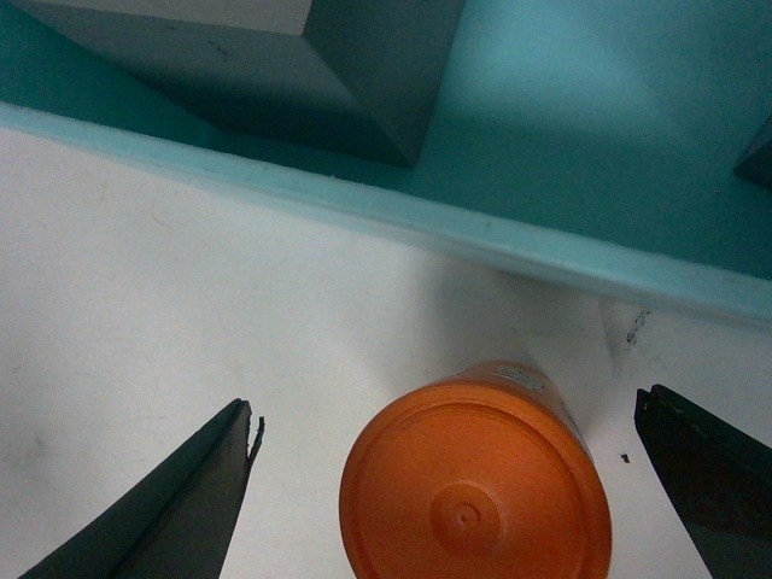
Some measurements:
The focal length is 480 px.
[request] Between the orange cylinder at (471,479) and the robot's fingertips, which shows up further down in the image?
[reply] the orange cylinder at (471,479)
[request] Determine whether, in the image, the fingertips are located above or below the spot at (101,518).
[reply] above
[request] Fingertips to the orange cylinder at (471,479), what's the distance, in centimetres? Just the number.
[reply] 2.2
